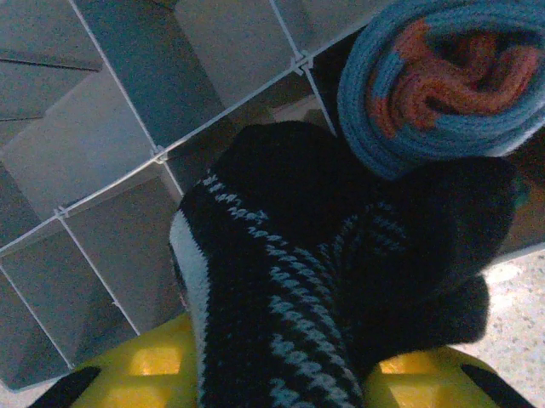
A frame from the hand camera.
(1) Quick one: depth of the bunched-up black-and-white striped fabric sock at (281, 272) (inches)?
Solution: Around 2.7 inches.
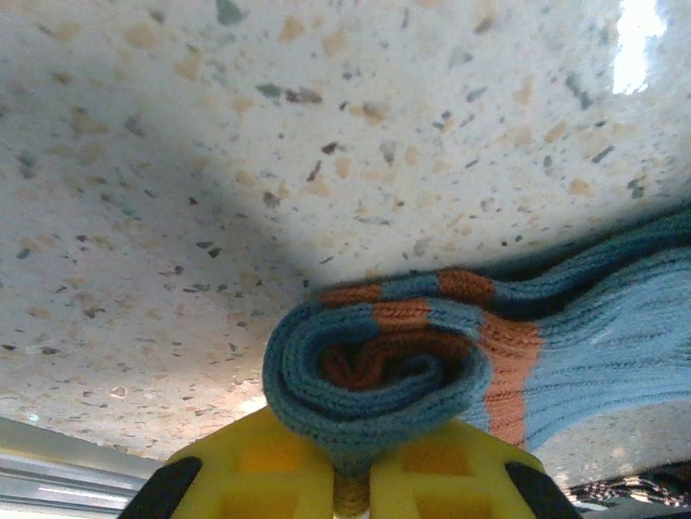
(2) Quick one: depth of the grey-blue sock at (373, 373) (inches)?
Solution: Around 3.0 inches.
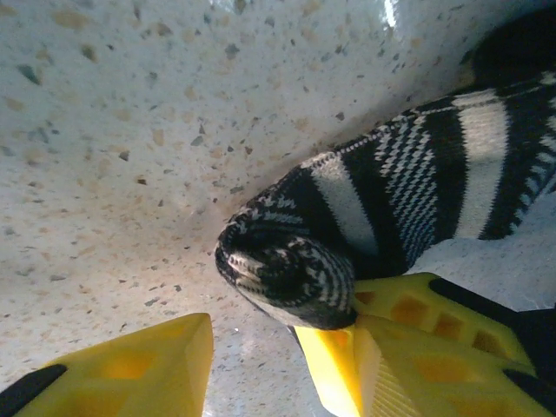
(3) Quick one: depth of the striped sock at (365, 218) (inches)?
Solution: Around 4.4 inches.
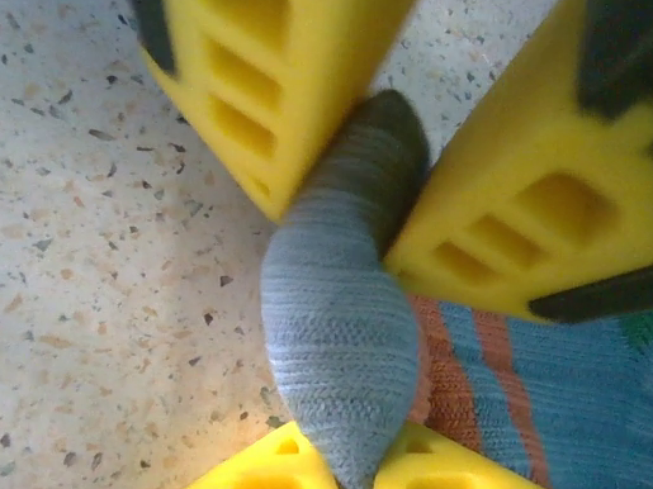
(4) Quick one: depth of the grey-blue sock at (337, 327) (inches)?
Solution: Around 2.9 inches.
